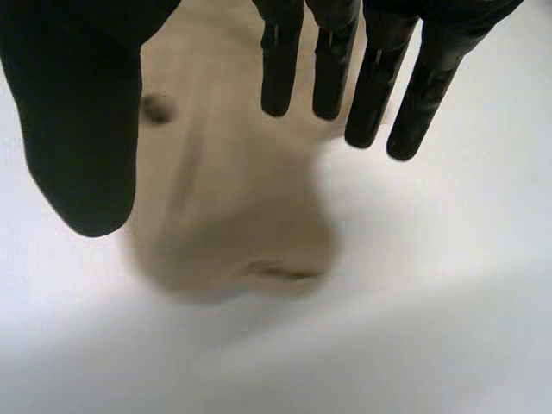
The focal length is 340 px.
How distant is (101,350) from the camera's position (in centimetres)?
30.6

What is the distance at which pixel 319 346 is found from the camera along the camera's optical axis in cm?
33.0

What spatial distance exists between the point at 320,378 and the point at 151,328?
0.166m

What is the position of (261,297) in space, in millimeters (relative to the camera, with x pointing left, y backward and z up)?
(11, -338, -93)

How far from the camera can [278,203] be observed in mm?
371

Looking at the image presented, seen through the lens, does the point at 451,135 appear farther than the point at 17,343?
Yes

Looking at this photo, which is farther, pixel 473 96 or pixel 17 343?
pixel 473 96

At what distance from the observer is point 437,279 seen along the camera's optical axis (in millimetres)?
365

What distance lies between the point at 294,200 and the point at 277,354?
157 mm

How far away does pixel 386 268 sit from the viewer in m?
0.365

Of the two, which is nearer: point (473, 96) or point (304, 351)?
point (304, 351)

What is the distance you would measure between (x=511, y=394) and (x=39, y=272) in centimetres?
46.8

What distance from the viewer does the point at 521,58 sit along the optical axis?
49.1cm

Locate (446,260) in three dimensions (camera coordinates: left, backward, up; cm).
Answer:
(-19.2, -37.4, -6.3)

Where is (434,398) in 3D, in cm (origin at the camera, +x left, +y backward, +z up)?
(-15.4, -32.1, -18.5)

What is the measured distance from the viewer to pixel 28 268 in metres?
0.322

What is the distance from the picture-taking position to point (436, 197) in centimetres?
40.1

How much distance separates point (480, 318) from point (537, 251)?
0.118 m

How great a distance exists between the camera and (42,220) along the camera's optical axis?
337mm

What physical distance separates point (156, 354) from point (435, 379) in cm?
26.8

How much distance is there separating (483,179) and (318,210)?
21.7 centimetres
